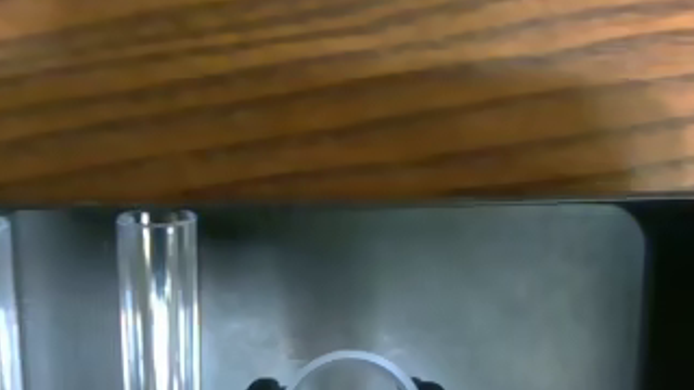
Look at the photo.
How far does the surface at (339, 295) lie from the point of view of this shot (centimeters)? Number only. 16.7
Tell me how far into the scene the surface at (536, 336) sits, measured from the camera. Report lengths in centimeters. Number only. 16.9
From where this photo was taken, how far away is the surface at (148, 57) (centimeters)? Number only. 16.0
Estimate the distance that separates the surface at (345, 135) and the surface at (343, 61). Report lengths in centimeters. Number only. 1.7
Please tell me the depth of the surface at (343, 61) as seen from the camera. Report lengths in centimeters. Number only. 16.2
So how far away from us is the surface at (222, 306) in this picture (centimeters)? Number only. 16.5
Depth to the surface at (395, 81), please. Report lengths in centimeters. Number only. 16.3
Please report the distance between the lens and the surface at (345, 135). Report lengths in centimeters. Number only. 16.4
